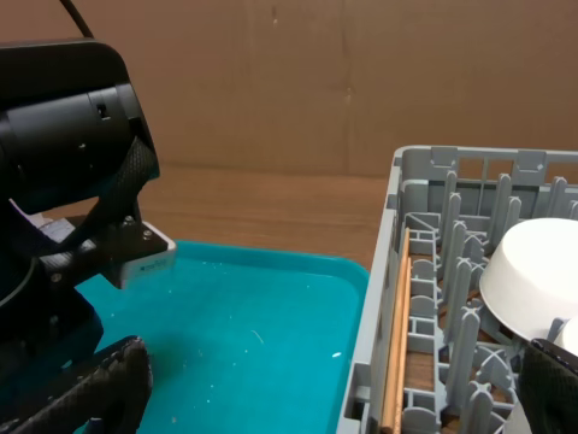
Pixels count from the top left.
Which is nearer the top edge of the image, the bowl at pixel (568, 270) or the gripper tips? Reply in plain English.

The bowl at pixel (568, 270) is nearer the top of the image than the gripper tips.

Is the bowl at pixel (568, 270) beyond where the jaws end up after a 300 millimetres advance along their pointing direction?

no

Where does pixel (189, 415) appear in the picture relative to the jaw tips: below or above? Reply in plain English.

Pixel (189, 415) appears below the jaw tips in the picture.

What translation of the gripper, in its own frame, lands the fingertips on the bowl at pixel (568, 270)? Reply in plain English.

Go 154 millimetres right, 68 millimetres down and 147 millimetres forward.

